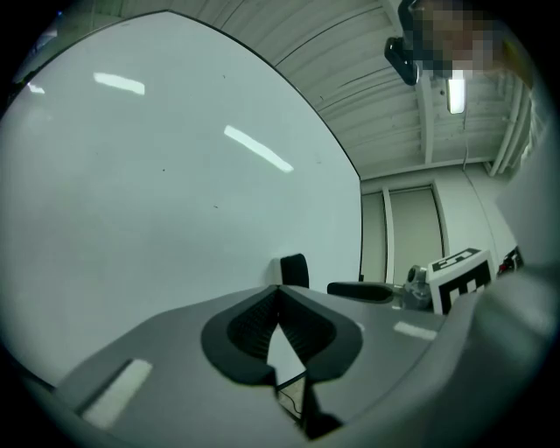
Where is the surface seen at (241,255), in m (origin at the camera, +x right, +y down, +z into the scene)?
(-0.053, 0.046, 0.176)

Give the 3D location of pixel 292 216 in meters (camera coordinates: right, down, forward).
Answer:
(0.024, -0.012, 0.252)

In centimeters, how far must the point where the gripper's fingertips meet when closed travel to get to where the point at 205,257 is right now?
10.3

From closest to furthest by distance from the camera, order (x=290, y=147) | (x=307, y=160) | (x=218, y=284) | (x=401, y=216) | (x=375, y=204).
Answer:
(x=218, y=284) < (x=290, y=147) < (x=307, y=160) < (x=401, y=216) < (x=375, y=204)

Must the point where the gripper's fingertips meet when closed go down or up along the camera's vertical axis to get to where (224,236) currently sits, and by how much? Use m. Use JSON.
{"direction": "up", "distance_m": 0.036}

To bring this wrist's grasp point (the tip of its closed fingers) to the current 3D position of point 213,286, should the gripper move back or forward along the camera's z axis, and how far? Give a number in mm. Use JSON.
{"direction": "forward", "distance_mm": 34}

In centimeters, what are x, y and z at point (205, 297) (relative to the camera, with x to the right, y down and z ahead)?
(-9.1, 9.1, 13.6)

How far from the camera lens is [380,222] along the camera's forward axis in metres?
1.528

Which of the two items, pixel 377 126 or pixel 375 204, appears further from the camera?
pixel 375 204

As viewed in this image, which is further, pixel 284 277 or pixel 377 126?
pixel 377 126

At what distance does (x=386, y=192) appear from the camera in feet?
4.958

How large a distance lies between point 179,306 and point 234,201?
0.149m

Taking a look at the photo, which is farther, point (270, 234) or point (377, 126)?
point (377, 126)

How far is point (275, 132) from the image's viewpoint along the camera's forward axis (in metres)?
0.240

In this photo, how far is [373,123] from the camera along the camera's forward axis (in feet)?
3.478

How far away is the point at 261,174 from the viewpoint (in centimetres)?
21.0

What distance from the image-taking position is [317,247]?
300 millimetres

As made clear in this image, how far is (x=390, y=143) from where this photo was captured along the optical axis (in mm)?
1171

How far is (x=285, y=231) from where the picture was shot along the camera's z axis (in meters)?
0.237

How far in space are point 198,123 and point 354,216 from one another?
56.6 cm

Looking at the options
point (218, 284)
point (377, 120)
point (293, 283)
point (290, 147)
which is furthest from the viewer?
point (377, 120)

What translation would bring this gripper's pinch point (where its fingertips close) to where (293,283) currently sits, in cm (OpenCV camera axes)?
(1.4, 4.3, 8.8)

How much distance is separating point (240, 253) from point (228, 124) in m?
0.199

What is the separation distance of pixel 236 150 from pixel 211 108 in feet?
0.270

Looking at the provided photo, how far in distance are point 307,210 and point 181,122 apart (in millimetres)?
270

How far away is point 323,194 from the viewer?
0.341m

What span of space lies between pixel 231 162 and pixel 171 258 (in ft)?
0.483
